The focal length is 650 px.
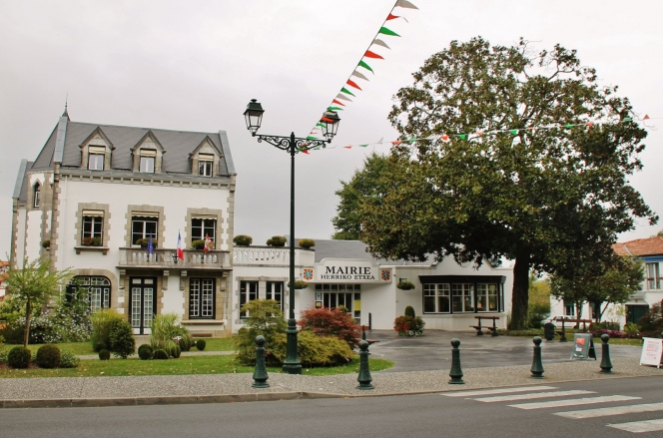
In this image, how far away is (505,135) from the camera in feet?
95.1

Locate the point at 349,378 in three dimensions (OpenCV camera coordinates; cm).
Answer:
(40, 350, 1416)

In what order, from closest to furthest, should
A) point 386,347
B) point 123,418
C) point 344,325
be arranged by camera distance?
point 123,418, point 344,325, point 386,347

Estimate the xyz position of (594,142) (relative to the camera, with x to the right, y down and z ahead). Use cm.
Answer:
(1158, -338, 2872)

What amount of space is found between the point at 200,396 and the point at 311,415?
2.52 metres

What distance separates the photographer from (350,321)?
1860cm

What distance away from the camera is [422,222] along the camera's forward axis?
29.2 m

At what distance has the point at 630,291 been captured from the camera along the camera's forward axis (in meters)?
46.0

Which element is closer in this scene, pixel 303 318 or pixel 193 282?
pixel 303 318

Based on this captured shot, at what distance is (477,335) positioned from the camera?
104 ft

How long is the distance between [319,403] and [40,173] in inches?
1004

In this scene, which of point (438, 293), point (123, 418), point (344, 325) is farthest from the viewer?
point (438, 293)

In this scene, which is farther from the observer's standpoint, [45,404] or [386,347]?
[386,347]

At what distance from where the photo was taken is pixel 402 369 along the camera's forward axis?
16.4 m

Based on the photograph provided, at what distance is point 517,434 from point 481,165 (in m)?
21.6

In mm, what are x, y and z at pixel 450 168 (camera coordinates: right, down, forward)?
(5384, -2297, 29336)

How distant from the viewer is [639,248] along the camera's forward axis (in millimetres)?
52474

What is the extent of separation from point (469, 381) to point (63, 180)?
2226 centimetres

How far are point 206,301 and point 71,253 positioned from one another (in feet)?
21.5

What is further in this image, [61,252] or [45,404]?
[61,252]

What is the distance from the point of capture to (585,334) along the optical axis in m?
18.6

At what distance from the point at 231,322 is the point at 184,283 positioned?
3.05 m

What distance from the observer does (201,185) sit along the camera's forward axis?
3147cm
